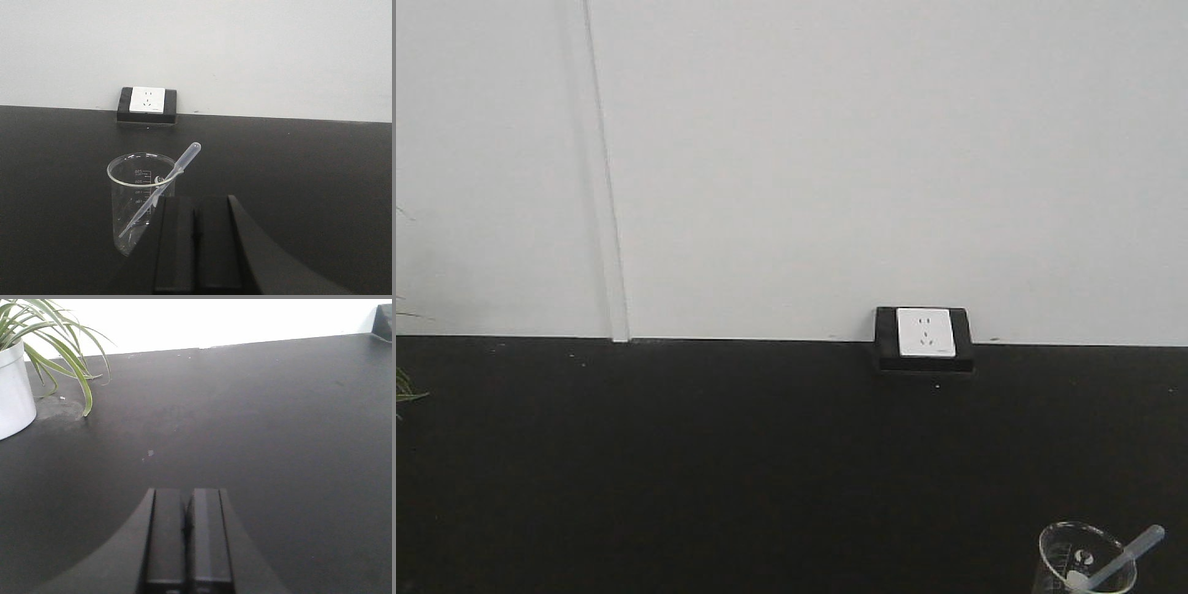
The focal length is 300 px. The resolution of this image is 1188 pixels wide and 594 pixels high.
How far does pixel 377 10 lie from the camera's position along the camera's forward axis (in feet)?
2.503

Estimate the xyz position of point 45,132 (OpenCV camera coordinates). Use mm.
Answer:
(-328, -12, 665)

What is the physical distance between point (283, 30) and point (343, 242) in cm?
56.3

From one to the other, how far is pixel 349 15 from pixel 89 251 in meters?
0.787

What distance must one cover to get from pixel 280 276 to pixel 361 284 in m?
0.322

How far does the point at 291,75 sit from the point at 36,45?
66.4 centimetres

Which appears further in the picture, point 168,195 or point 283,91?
point 283,91

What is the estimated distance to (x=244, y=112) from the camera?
0.854 metres

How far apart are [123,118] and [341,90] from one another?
59.1cm

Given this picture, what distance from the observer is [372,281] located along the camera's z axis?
325 mm

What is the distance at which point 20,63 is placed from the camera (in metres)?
0.782

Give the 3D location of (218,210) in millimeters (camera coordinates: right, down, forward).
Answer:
(8, 25, 104)

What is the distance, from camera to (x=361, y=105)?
85.6 centimetres

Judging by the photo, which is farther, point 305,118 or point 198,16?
point 305,118

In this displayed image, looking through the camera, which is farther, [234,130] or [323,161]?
[234,130]

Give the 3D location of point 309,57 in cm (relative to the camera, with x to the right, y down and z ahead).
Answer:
(29.9, -21.2, 80.1)

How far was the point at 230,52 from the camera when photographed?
790 millimetres

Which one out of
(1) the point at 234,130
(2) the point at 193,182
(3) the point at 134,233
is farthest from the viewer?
(1) the point at 234,130

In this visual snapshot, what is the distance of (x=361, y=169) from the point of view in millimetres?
580

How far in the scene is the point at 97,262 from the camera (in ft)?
1.077

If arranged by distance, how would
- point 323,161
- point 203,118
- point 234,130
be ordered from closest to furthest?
point 323,161
point 234,130
point 203,118

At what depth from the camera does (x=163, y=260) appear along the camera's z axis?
79 millimetres

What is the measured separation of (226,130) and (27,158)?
1.413 feet
